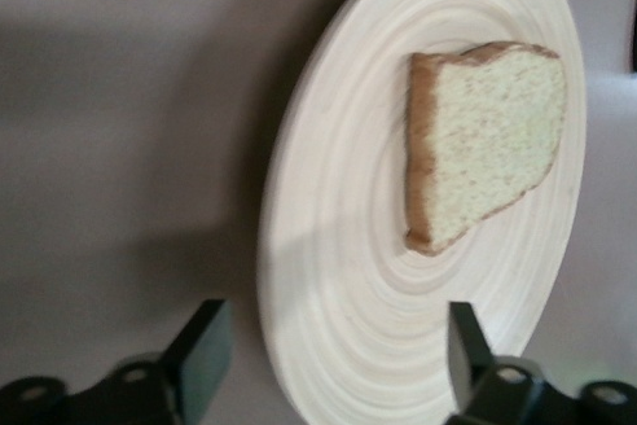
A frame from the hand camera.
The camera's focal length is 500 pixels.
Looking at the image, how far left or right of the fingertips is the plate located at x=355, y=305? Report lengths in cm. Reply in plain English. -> The lateral move that lines the hand up with the plate is 0.3 centimetres to the right.
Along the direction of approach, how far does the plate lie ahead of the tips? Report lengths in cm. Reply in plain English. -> Along the tool axis, the plate sits beyond the tool tip by 9.4 centimetres.
